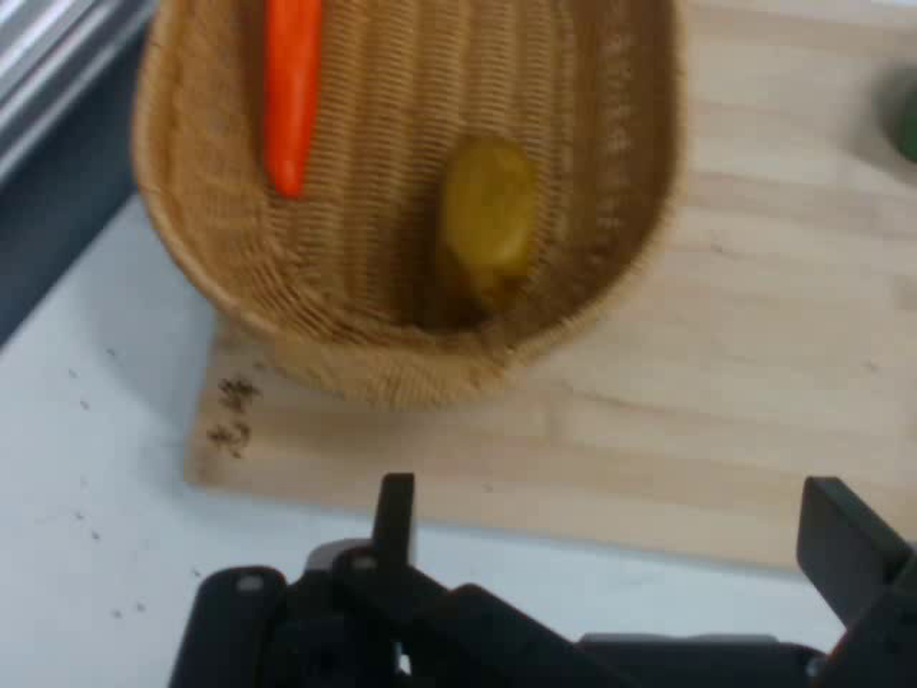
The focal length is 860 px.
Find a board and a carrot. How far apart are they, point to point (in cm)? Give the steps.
Board: pixel (717, 430), depth ~ 43.5 cm
Carrot: pixel (293, 86), depth ~ 44.1 cm
Difference in the image plane ~ 27.5 cm
Depth difference = 44.1 - 43.5 = 0.6 cm
Distance = sqrt(difference in the image plane**2 + depth difference**2) = sqrt(27.5**2 + 0.6**2) = 27.5 cm
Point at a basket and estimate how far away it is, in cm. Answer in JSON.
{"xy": [389, 366], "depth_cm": 35.4}
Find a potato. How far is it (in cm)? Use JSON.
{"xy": [487, 214], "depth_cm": 41.4}
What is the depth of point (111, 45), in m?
0.492
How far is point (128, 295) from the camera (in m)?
0.448
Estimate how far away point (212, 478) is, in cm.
41.8
